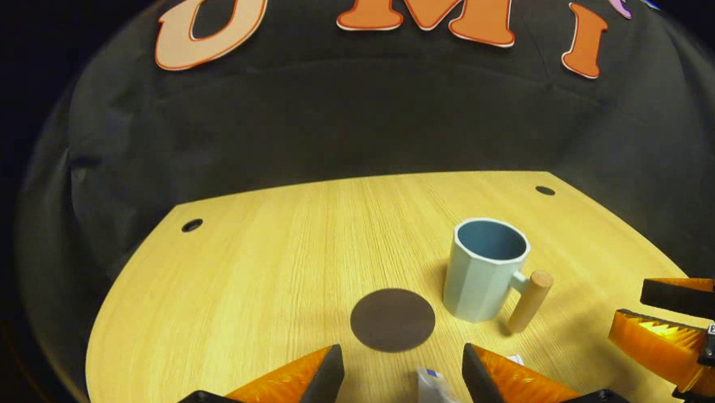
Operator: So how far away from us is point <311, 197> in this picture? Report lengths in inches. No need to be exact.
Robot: Looks like 18 in.
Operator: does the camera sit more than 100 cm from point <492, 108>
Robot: no
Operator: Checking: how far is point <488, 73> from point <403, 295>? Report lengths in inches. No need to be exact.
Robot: It's about 20 in.
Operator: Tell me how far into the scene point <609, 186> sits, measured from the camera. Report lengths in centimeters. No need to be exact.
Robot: Point <609, 186> sits about 43 cm away.
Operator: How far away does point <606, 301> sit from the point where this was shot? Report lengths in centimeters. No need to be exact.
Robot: Looks like 17 cm.
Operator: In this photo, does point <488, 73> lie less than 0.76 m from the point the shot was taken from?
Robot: yes
